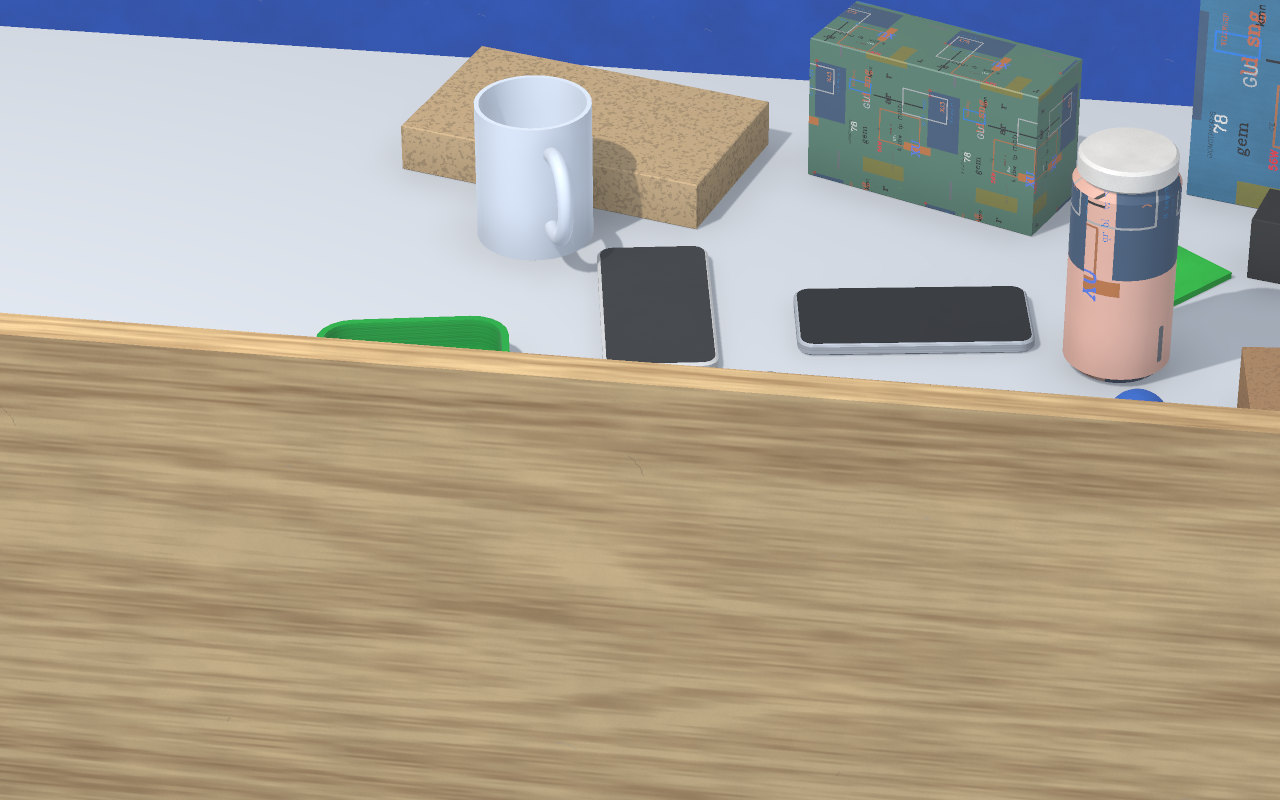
What's the camera depth reading for the phone at pixel (913, 320) (feet)? Leave out the unit.

8.6

What's the camera depth reading for the box at pixel (943, 117) (feet)? Leave out the unit.

8.9

What's the camera depth reading for the mug at pixel (534, 167) (feet)? Leave out the unit.

8.8

What's the camera depth reading for point (455, 51) (feet)? Leave out the unit.

10.3

What's the camera depth reading for point (209, 101) (feet)? Leave out the unit.

9.5

What's the camera depth reading for point (969, 215) (feet)? Leave out the unit.

9.0

